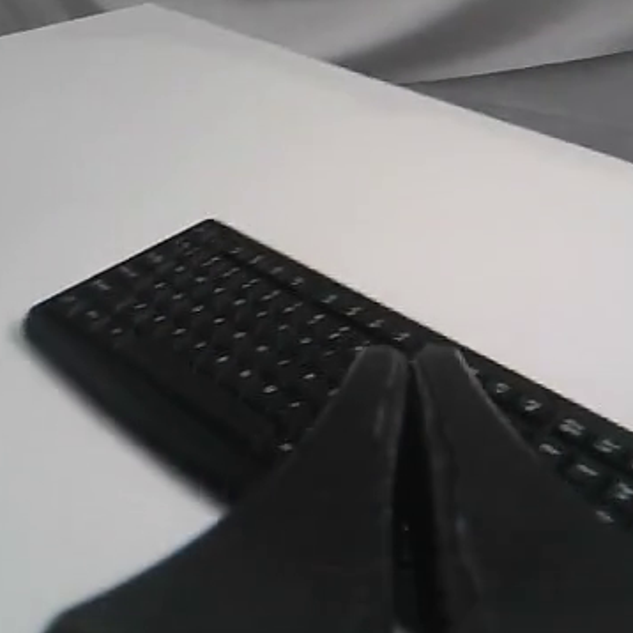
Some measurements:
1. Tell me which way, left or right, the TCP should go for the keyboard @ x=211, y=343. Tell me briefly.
Pretty sure it's left.
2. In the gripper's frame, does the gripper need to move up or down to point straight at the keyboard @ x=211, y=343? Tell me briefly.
Move down.
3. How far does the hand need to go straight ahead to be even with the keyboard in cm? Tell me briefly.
Around 32.6 cm to go.
